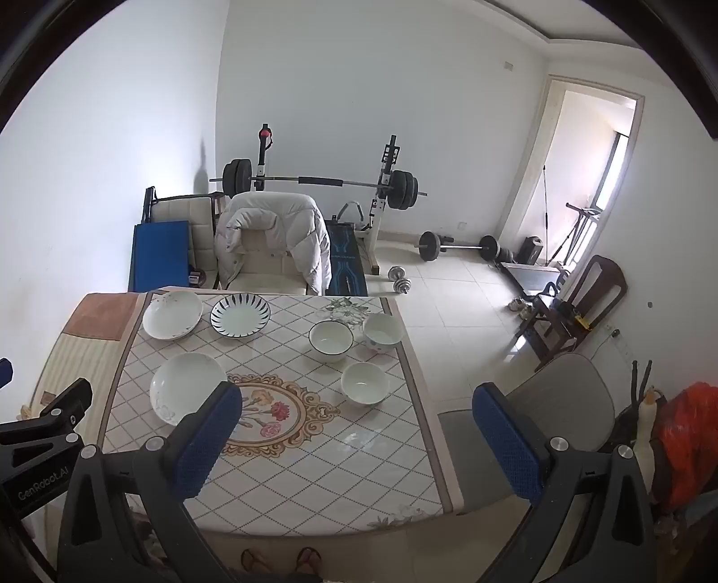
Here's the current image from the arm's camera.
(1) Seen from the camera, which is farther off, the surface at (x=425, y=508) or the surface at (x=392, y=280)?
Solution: surface at (x=392, y=280)
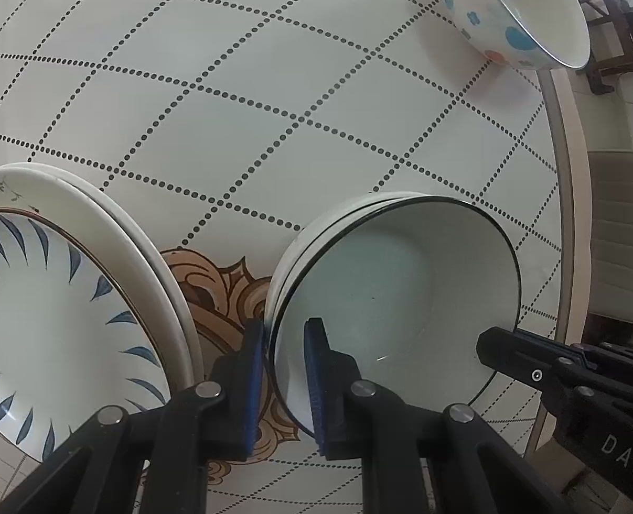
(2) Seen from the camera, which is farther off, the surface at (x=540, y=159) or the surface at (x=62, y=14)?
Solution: surface at (x=540, y=159)
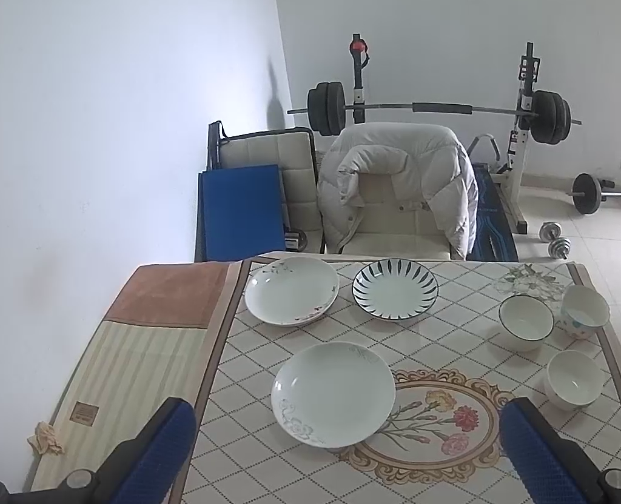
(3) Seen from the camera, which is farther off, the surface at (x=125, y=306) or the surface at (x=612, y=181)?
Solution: surface at (x=612, y=181)
